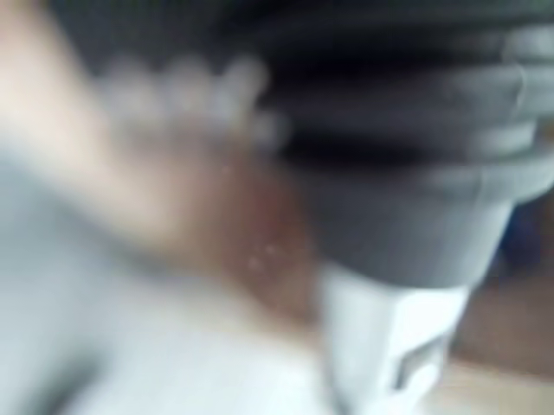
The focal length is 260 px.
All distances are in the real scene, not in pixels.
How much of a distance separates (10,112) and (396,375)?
15.9 cm

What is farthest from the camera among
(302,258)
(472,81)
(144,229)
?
(302,258)

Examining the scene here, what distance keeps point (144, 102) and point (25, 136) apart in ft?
0.149

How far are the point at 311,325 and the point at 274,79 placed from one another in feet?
0.368

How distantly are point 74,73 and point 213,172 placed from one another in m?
0.051

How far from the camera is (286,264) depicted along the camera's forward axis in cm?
17.6

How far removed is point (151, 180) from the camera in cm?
9.9

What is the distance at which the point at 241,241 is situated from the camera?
0.120m

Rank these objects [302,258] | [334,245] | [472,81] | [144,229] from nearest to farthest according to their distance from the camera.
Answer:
[472,81] → [334,245] → [144,229] → [302,258]

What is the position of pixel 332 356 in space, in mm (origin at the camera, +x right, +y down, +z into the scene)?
(17, 50, 93)

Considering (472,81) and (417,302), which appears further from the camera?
(417,302)

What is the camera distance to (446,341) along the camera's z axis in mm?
89

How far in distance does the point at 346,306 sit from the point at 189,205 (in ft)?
0.231

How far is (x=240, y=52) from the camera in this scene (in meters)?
0.068

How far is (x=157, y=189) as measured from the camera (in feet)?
0.330

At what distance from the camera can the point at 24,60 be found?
80mm

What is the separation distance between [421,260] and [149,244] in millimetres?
102

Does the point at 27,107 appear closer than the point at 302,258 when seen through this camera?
Yes

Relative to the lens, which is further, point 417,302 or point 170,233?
point 170,233

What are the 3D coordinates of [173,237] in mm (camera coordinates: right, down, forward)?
(-47, 9, 111)

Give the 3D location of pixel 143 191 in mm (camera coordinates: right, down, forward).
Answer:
(-54, -9, 101)

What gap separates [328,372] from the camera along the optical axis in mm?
97

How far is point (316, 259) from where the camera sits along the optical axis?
0.076m
